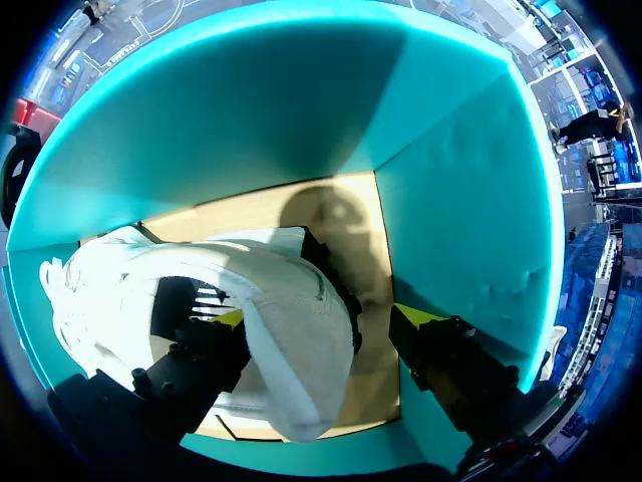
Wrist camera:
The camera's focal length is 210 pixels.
* **distance from camera to the spot at pixel 370,310:** 16.4 cm
* **the spot at pixel 304,217 behind the spot at pixel 275,99 (depth):** 10.6 cm
* **measured depth of the spot at pixel 408,121:** 7.3 cm
* **straight-line distance the spot at pixel 408,121 to the spot at pixel 275,99:** 5.4 cm
* **the spot at pixel 169,208 ↔ the spot at pixel 370,310 distance:** 17.9 cm
* **lens-to-spot at pixel 169,208 distance:** 12.8 cm
